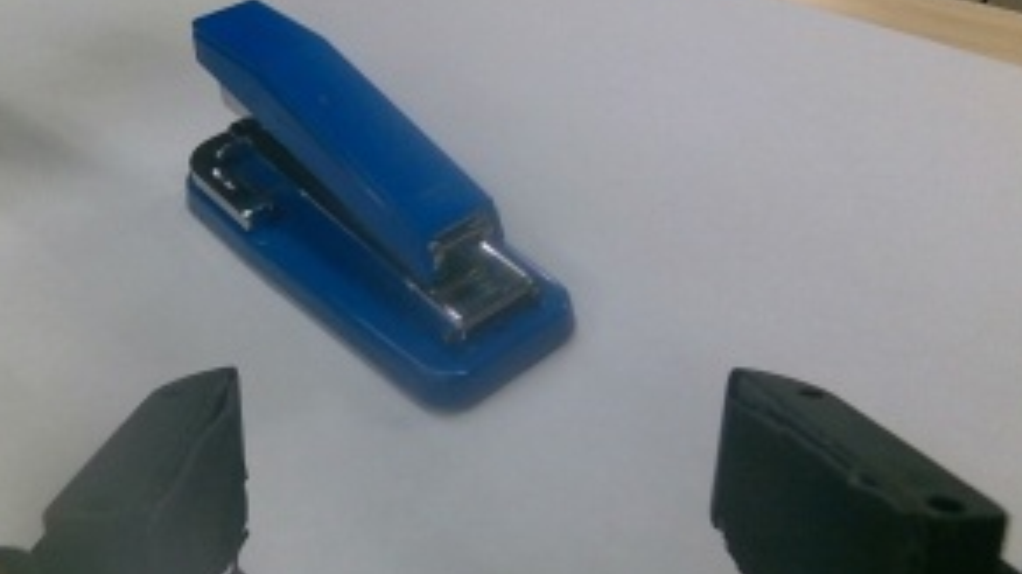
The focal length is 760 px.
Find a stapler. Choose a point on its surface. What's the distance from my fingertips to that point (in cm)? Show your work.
Where the fingertips would meet: at (472, 414), depth ≈ 11.2 cm
Stapler: at (369, 190), depth ≈ 18.1 cm
Forward = object depth - fingertip depth = 18.1 - 11.2 = 6.9 cm
Right of the fingertips ≈ -1.9 cm
Down from the fingertips ≈ -4.9 cm
Total distance = sqrt(forward^2 + right^2 + down^2) = sqrt(6.9^2 + (-1.9)^2 + (-4.9)^2) = 8.7 cm
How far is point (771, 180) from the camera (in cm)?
23.9
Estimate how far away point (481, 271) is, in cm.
19.0
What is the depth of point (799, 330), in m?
0.195
